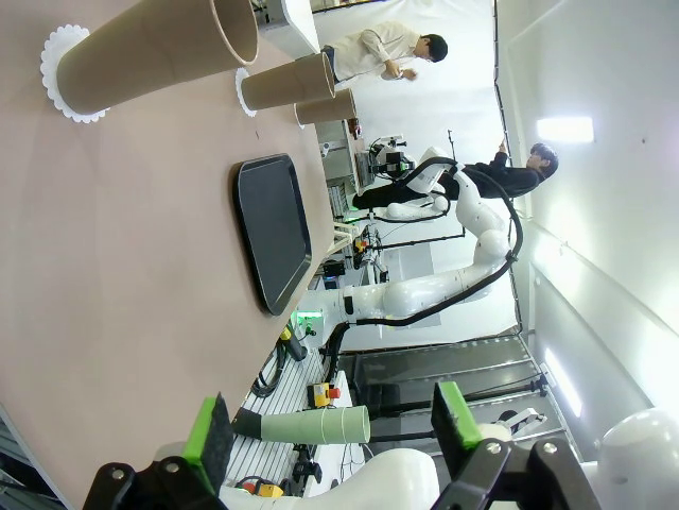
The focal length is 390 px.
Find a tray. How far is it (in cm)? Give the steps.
Pixel: (267, 197)
Endpoints: (259, 159), (289, 301)
Size in the image = √((289 - 259)² + (301 - 159)²) = 145 px
True size ≈ 27.3 cm
Distance from the camera = focal length · true size / size in the image = 390 · 27.3 / 145 = 73.4 cm
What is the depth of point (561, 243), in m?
2.71
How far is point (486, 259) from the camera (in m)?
1.13
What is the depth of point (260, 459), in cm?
82.5
